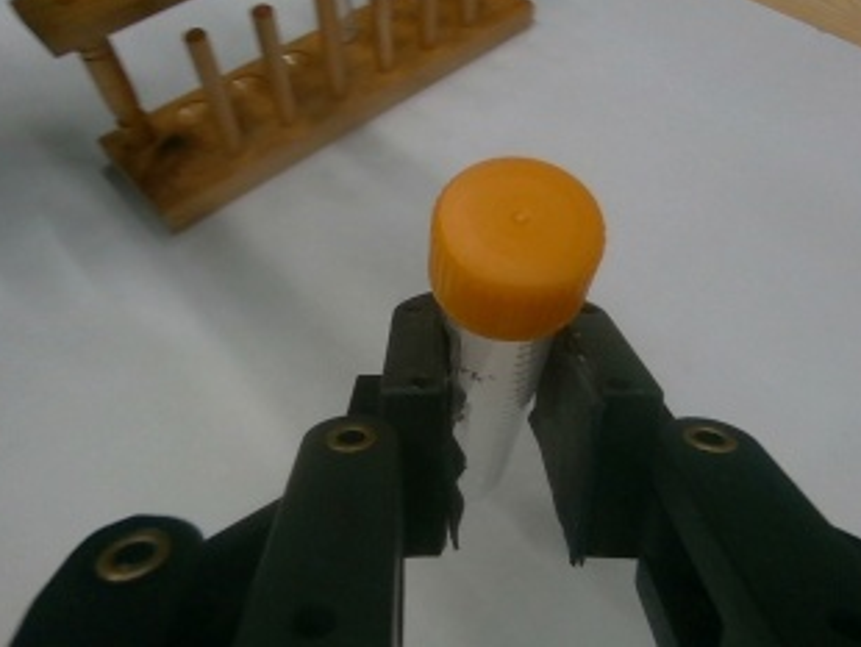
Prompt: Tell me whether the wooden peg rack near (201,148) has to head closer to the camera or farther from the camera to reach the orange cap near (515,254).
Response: Closer.

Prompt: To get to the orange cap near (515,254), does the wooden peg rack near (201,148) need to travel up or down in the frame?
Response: Down.

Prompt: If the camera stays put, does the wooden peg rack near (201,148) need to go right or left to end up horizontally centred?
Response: Right.

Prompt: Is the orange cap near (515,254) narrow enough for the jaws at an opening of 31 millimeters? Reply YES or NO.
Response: YES.

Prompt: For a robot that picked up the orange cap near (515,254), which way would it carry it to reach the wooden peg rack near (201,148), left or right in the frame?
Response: Left.

